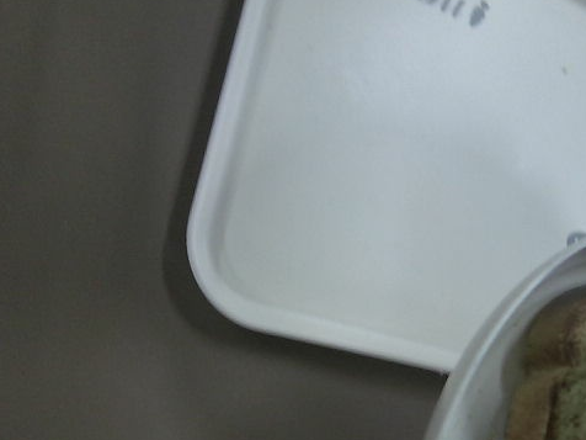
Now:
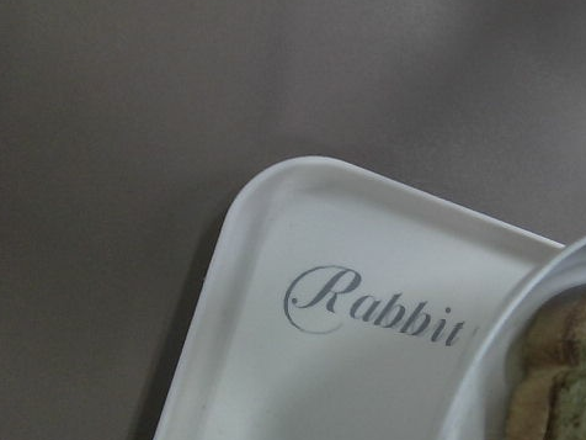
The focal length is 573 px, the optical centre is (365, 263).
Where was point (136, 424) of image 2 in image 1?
[218, 41]
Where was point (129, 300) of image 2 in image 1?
out of view
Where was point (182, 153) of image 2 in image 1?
out of view
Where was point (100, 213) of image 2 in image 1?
out of view
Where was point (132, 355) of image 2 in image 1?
out of view
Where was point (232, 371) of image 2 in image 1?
[291, 12]
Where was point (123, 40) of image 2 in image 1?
out of view
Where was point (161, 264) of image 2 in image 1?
out of view
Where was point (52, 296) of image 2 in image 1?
out of view
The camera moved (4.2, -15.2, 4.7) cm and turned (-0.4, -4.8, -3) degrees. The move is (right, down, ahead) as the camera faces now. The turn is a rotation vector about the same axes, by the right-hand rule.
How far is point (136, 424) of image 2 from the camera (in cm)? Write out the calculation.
Same point in image 1: (218, 41)
Lens distortion: small
Without the rotation = (218, 41) rotated by (0.4, 4.8, 3) degrees = (280, 34)
Shift in y = 34 - 424 = -390 px
Pixels from centre = 34 - 263 = -229 px
Depth = (focal length * move down - pixels from centre * move ahead) / shift = (573 * (-15.2) - (-229) * 4.7) / (-390) = (-8709.6 - (-1076.3)) / (-390) = -7633.3 / (-390) = 19.6 cm
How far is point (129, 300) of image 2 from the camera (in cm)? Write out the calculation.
Same point in image 1: out of view, so can't triangulate
Estimated depth ≈ 19.6 cm
